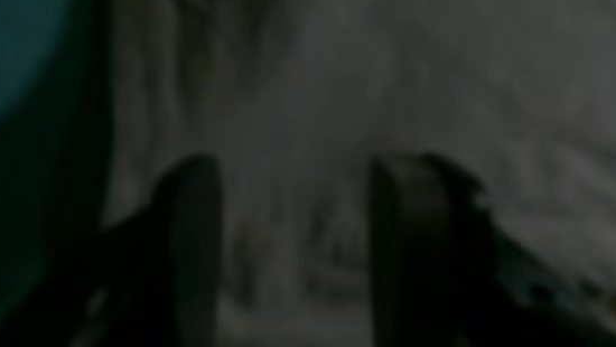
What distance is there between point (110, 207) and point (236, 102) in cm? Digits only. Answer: 5.2
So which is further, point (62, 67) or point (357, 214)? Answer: point (357, 214)
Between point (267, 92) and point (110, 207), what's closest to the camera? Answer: point (110, 207)
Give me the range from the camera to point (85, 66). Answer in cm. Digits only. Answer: 16.9
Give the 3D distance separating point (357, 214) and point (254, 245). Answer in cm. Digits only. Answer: 3.9
